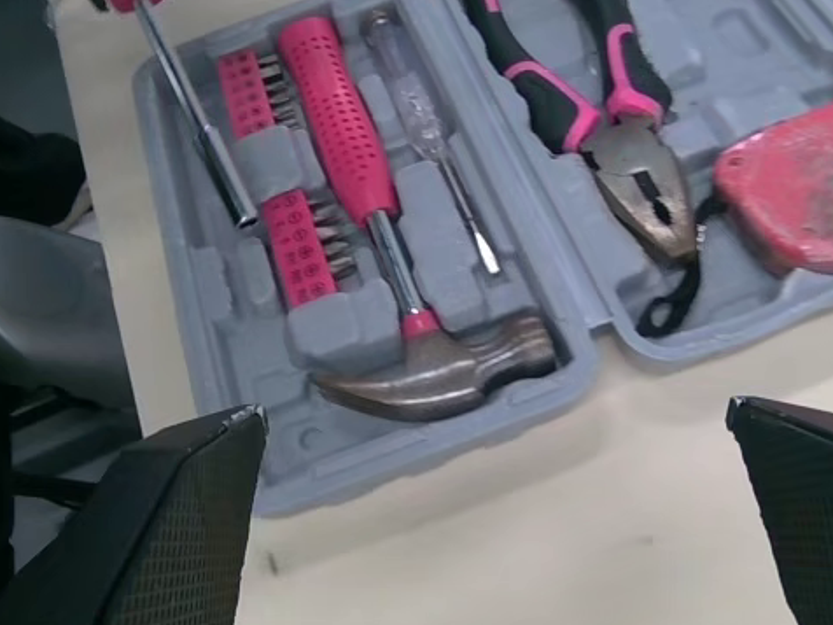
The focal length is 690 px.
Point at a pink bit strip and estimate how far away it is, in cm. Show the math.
Location: (275, 205)
Edge pixels: (272, 256), (319, 240)
Size in the image = √((319 − 272)² + (256 − 240)²) = 50 px
True size ≈ 1.7 cm
Depth = focal length × true size / size in the image = 690 × 1.7 / 50 = 23.5 cm
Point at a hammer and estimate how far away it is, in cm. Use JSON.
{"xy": [429, 377], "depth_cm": 20.9}
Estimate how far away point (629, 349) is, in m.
0.208
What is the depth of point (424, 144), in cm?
24.9
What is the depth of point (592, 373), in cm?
20.1
